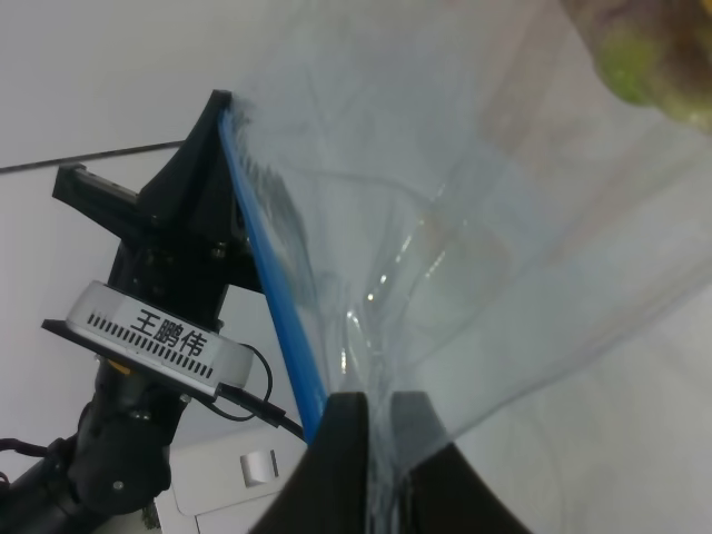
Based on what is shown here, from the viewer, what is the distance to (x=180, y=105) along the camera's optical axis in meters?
0.640

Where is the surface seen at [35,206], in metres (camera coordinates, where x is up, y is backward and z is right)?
(0.061, -0.673, -0.318)

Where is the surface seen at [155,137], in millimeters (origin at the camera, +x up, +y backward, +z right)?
(127, -664, -198)

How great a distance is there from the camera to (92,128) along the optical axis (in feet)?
2.113

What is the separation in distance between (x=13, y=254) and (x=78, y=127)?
5.90 inches

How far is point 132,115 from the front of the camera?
0.642m

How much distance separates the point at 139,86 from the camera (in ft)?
2.036

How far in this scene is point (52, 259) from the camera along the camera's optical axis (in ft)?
2.282

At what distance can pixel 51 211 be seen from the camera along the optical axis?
2.229 ft

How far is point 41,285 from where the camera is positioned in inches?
27.59

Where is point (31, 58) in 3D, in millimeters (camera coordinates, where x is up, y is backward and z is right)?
(178, -581, -277)

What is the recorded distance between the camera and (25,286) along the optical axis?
696 millimetres

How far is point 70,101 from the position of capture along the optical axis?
2.029 feet
